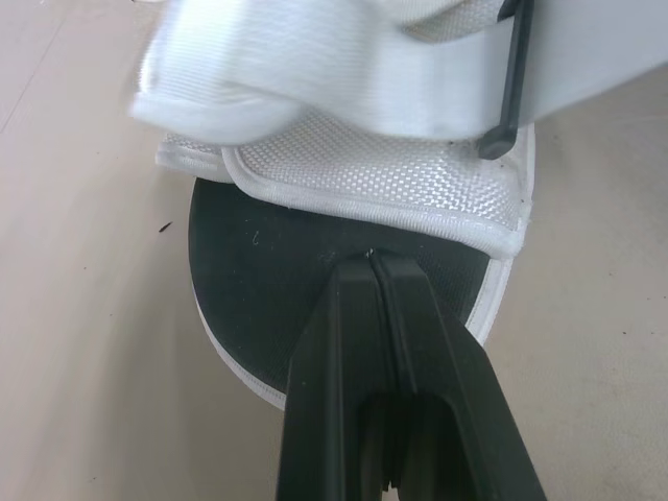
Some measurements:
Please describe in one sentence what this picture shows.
A black gripper is positioned over a rounded black item with pale edging, next to folded white mesh material on a beige surface.
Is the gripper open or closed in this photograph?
The gripper is closed.
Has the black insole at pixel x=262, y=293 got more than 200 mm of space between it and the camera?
No.
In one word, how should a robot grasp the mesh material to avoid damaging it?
Gently
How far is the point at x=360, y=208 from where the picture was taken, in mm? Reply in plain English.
It's roughly 92 mm from the lens.
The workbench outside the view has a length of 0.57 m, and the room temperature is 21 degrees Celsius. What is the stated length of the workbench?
0.57 m
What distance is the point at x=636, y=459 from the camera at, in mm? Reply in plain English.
Roughly 92 mm.
